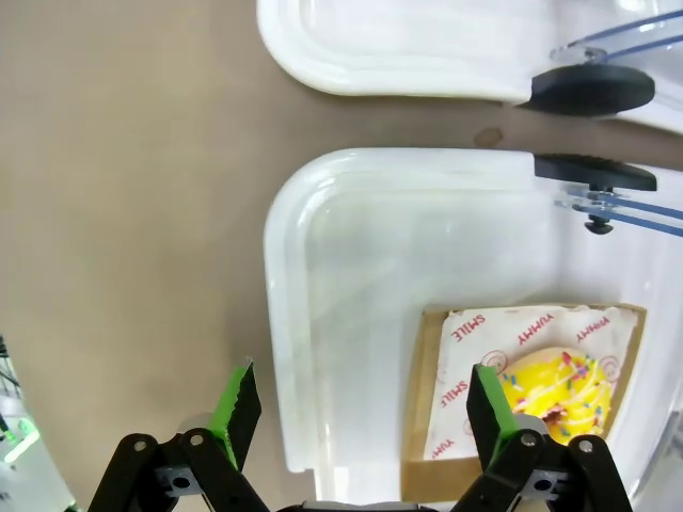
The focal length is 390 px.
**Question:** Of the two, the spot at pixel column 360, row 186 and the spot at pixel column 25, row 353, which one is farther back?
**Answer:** The spot at pixel column 25, row 353.

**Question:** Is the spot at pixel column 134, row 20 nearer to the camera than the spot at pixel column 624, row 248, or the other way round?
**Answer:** The spot at pixel column 134, row 20.

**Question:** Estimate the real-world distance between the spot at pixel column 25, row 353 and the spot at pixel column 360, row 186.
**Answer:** 277 mm.

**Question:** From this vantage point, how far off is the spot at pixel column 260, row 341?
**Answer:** 214 mm.

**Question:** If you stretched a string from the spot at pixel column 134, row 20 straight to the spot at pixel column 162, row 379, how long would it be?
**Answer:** 218 mm.

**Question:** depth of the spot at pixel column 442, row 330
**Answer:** 206 mm.

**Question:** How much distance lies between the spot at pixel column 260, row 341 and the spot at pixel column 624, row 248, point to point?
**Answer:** 229 mm.

